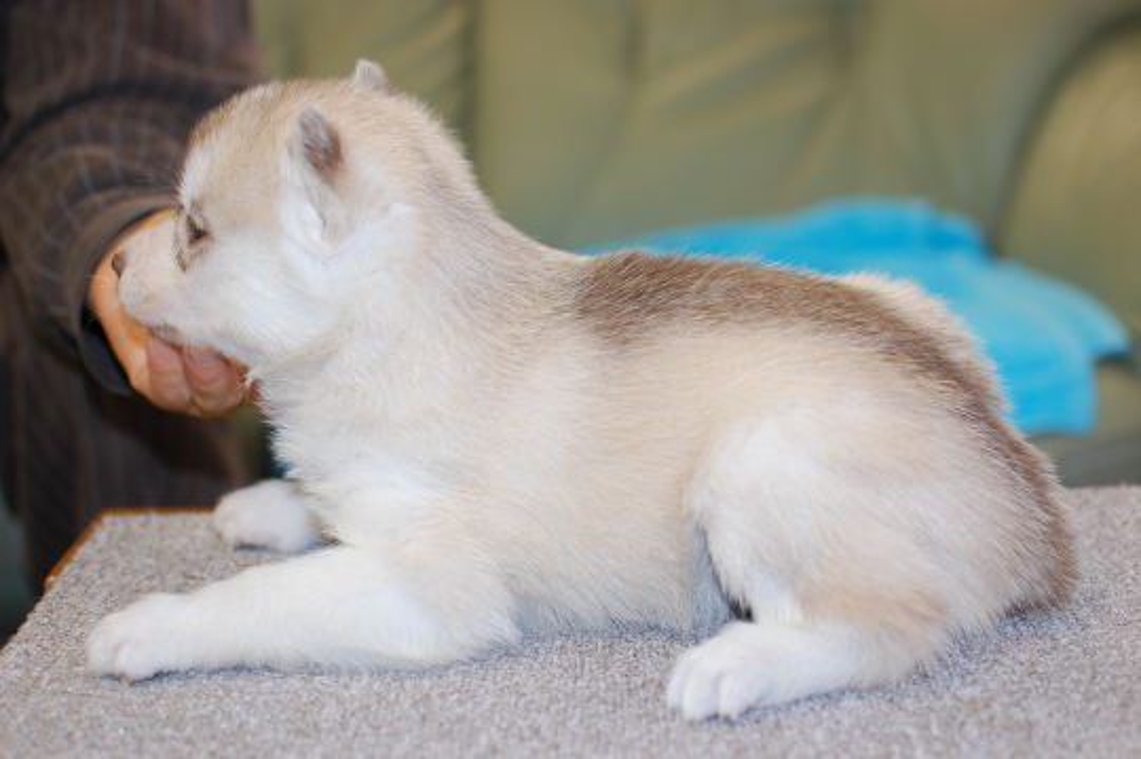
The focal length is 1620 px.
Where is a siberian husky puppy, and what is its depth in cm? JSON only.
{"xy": [563, 434], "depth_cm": 56.7}
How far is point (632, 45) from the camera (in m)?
1.177
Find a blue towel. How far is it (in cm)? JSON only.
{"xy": [949, 271], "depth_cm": 106.1}
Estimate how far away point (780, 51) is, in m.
1.181
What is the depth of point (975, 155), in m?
1.150
